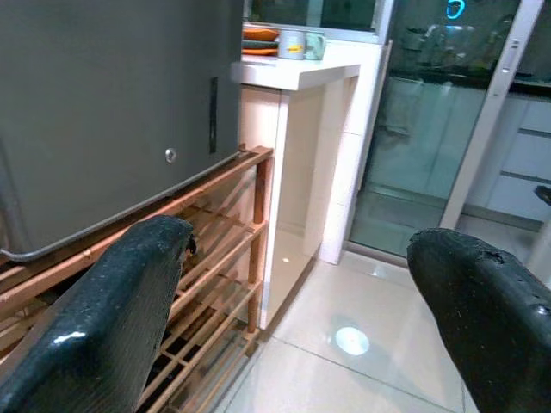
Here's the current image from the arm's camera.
Distance from camera to the surface at column 136, row 162: does it exceed 30 cm?
=> Yes
How far does the surface at column 350, row 91 lie from the point of view of this shot? Reply in plain English.
=> From the lens, the surface at column 350, row 91 is about 113.6 cm away.
Looking at this photo, is the surface at column 38, row 43 farther from the camera than the surface at column 302, row 210?
=> No
